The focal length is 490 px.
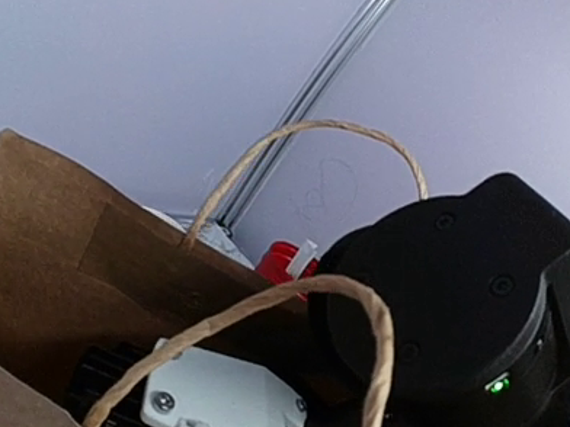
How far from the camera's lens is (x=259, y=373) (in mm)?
182

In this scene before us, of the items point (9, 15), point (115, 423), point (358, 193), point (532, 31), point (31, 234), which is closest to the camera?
point (115, 423)

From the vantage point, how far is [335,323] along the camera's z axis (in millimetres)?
126

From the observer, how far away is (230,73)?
0.802 m

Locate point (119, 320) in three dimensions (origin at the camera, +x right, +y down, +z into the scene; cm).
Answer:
(-7.1, 4.4, 19.9)

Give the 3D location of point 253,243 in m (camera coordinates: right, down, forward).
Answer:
(-0.065, 0.061, 1.017)

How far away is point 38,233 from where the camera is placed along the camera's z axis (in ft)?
0.592

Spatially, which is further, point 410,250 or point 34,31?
point 34,31

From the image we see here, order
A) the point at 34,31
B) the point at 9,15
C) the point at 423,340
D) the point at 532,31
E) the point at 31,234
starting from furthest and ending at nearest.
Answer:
the point at 532,31, the point at 34,31, the point at 9,15, the point at 31,234, the point at 423,340

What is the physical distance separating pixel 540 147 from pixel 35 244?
0.723 metres

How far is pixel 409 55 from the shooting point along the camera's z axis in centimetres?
84.5

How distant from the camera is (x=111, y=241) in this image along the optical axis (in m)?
0.188

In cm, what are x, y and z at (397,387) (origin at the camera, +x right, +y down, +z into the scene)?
(2.5, 3.9, 10.5)

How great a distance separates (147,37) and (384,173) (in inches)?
18.13

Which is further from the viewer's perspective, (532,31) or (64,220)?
(532,31)

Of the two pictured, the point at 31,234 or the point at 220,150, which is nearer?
the point at 31,234

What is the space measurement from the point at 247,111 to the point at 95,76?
12.48 inches

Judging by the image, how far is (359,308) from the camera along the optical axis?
123 millimetres

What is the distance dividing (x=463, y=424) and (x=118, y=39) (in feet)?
2.151

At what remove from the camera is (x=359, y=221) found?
876 mm

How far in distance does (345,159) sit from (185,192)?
0.306m

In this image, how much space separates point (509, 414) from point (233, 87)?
2.566ft

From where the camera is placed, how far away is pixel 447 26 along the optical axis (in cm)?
80.5
